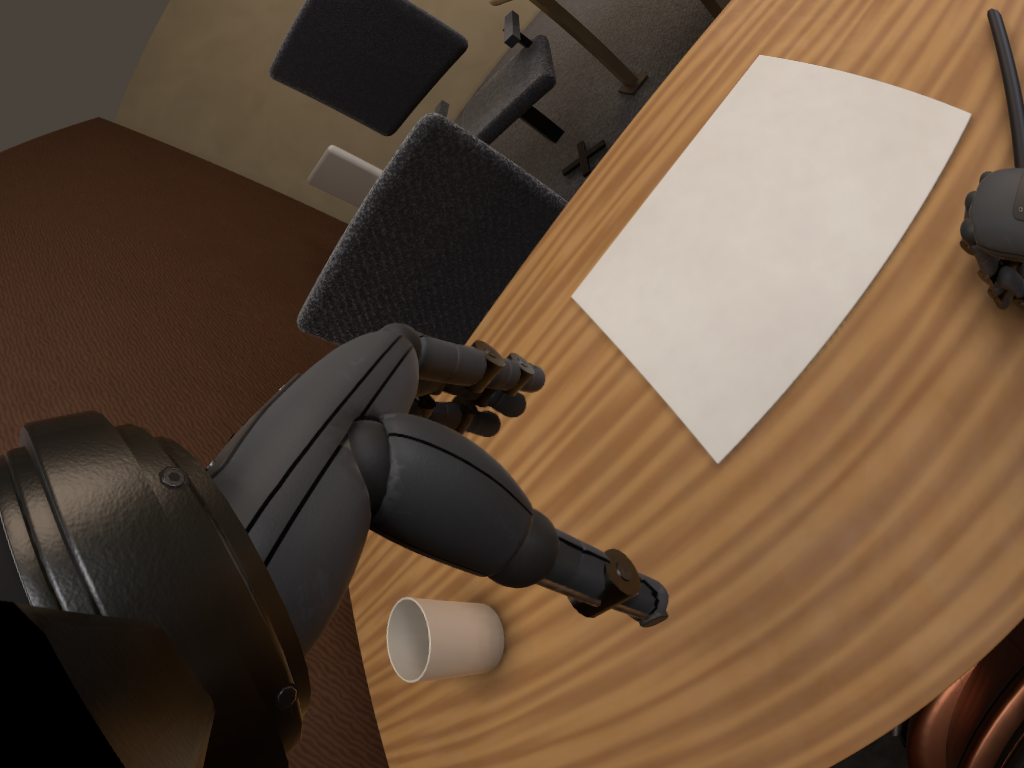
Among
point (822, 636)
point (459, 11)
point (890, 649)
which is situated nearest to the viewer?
point (890, 649)

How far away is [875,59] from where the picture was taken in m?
0.25

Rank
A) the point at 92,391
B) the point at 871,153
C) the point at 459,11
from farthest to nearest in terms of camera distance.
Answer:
1. the point at 459,11
2. the point at 92,391
3. the point at 871,153

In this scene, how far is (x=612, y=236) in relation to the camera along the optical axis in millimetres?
462

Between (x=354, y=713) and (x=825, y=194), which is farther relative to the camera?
(x=354, y=713)

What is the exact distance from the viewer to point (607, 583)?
10.1cm

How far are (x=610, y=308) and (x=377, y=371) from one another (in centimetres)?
36.4

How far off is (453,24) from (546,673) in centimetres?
444.3

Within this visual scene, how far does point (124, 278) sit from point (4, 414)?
2.935 ft

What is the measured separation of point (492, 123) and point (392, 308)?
1135mm

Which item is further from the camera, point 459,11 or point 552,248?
point 459,11

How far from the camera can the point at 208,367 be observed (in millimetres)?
1390

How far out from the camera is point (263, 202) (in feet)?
9.39

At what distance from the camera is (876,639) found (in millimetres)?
177

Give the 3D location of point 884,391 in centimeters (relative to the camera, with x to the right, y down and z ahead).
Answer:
(23.5, 0.5, 22.1)

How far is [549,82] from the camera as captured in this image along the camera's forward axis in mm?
1352

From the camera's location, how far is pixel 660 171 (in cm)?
43.2

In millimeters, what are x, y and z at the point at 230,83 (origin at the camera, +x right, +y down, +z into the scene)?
(-2392, -2554, 2765)

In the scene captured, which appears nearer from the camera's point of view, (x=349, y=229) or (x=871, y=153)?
(x=871, y=153)

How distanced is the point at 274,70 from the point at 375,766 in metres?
2.04

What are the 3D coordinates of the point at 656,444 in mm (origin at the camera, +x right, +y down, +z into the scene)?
(115, 48, 350)

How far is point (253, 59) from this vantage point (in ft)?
8.92

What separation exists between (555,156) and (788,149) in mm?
2089
